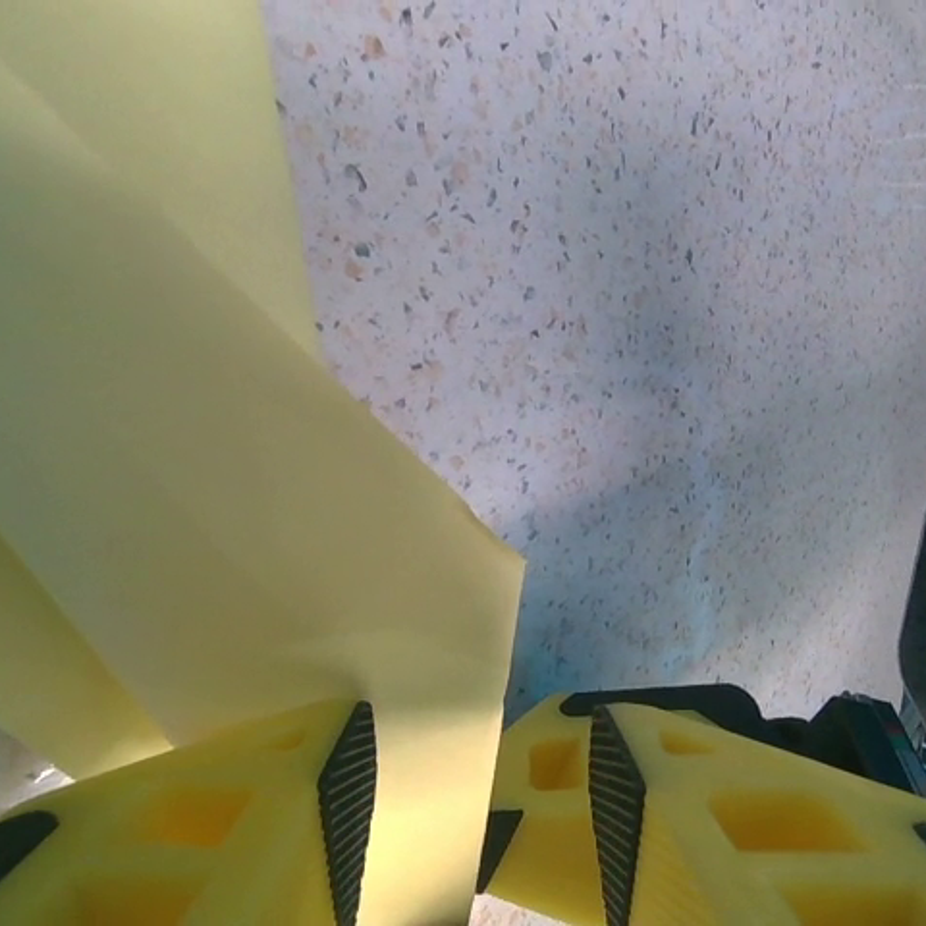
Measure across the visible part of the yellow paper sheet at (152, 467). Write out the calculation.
Physical size ≈ 4.2 cm
Edges: (41, 582), (284, 334)
Size in the image = √((284 - 41)² + (582 - 334)²) = 347 px
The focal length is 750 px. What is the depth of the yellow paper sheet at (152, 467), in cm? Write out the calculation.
Distance = focal length · physical size / size in the image = 750 · 4.2 / 347 = 9.1 cm
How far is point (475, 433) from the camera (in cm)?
14.3
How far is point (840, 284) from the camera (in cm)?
29.1
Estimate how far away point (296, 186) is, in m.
0.11
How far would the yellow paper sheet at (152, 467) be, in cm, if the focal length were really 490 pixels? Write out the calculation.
Distance = focal length · physical size / size in the image = 490 · 4.2 / 347 = 5.9 cm
